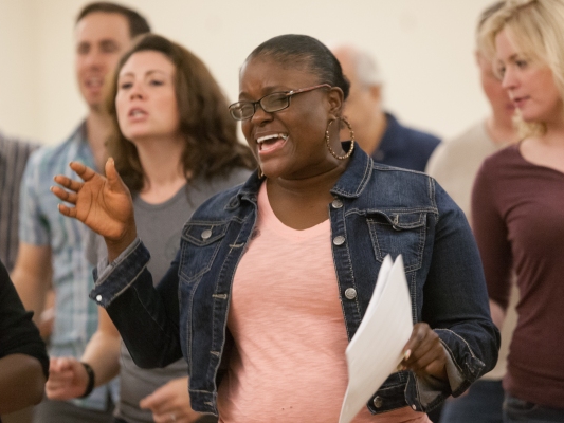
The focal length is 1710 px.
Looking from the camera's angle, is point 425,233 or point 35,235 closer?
point 425,233

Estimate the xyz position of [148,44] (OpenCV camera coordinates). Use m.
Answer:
(-0.39, -0.49, 5.03)

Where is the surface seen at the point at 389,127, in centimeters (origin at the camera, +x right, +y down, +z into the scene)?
(47, -37, 748)

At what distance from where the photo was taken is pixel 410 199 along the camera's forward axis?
3.33 meters

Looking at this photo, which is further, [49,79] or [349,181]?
[49,79]

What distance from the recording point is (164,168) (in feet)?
16.3

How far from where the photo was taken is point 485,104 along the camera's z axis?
35.3 feet

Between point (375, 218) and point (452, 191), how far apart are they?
2719 millimetres

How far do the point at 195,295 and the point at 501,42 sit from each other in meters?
1.26

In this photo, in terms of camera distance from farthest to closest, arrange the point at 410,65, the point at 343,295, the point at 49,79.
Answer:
the point at 49,79
the point at 410,65
the point at 343,295

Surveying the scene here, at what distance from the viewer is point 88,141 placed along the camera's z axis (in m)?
6.25

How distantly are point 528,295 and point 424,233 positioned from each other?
36.1 inches

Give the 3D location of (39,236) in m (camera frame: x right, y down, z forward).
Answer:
(-0.82, 0.08, 5.79)

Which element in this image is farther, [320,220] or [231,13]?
[231,13]

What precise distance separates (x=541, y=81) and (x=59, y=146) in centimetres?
243

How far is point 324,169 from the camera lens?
346cm

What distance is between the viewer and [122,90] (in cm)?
496

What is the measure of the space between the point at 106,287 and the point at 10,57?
9826 mm

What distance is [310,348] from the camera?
10.5ft

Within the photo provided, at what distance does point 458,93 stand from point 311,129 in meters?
7.64

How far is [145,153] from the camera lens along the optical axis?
16.4 ft

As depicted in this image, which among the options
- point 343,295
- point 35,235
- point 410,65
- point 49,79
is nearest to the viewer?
point 343,295

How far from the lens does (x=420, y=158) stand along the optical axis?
724cm
